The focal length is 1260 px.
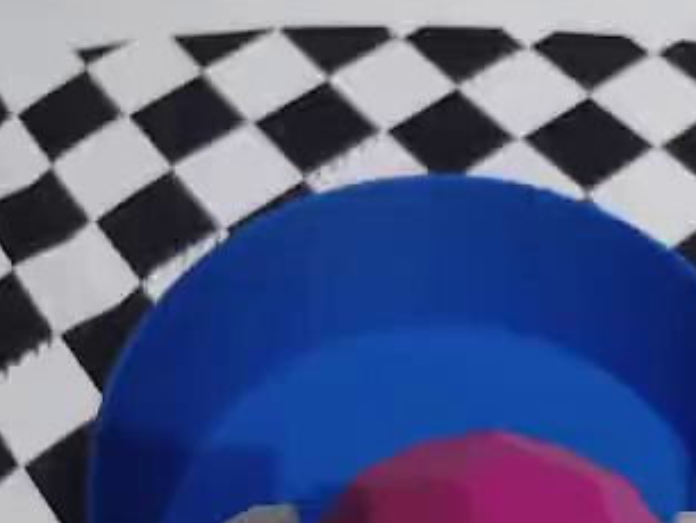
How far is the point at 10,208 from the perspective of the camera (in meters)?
0.26

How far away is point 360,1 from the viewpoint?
0.937ft

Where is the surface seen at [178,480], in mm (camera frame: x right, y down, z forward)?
(-30, 37, 208)

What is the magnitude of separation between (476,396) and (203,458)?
1.96 inches

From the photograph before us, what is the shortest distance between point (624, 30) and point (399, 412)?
110 mm

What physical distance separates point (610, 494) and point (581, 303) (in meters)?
0.10

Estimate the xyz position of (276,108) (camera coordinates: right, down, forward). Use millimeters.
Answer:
(-16, -33, 267)

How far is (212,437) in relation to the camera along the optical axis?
216 mm

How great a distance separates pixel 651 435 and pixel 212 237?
94 millimetres

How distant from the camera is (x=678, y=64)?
0.874 feet

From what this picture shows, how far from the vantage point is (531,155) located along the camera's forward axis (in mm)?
253

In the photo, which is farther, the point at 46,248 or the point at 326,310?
the point at 46,248

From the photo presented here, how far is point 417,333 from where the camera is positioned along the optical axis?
0.748 ft

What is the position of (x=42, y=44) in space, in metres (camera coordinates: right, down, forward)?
(-0.076, -0.053, 0.287)

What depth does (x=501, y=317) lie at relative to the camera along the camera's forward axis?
22.4 centimetres

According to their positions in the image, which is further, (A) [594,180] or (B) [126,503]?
(A) [594,180]

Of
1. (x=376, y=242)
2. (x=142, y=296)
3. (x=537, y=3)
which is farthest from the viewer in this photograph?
(x=537, y=3)

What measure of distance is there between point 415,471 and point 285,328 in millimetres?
110

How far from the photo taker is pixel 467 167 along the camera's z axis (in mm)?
253

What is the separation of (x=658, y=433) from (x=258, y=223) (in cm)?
7.9

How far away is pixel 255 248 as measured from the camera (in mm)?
197

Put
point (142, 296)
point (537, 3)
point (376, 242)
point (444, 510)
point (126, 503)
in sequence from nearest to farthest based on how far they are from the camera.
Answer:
1. point (444, 510)
2. point (126, 503)
3. point (376, 242)
4. point (142, 296)
5. point (537, 3)

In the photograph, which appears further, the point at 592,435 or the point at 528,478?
the point at 592,435
